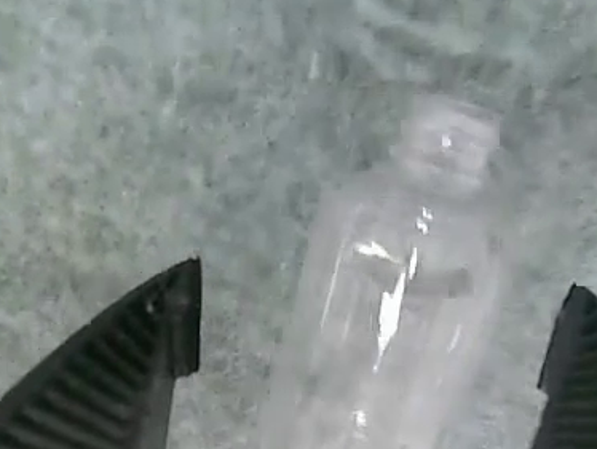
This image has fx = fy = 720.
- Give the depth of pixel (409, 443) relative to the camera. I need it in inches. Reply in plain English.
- The distance from the camera to pixel (409, 443) is 8.0 in.
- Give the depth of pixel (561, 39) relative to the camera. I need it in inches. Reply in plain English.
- The distance from the camera to pixel (561, 39) is 6.5 in.
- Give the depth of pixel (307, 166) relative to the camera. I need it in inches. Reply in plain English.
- The distance from the camera to pixel (307, 166) is 6.7 in.
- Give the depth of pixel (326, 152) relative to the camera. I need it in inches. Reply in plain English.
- The distance from the camera to pixel (326, 152) is 6.7 in.
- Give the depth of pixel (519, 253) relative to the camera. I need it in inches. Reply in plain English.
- The distance from the camera to pixel (519, 253) is 7.2 in.
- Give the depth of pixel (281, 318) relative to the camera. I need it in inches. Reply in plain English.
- The distance from the camera to pixel (281, 318) is 7.3 in.
